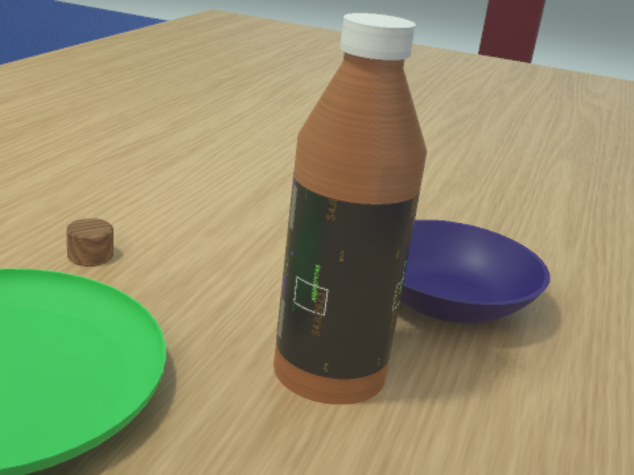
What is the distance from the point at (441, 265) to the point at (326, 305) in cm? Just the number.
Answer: 18
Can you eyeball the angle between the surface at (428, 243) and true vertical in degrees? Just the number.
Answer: 39
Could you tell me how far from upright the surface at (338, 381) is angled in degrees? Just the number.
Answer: 1
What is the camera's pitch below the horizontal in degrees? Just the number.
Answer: 25
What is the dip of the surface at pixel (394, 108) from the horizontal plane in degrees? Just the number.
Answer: 65
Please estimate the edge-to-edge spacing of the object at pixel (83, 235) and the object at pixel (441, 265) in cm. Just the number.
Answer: 15
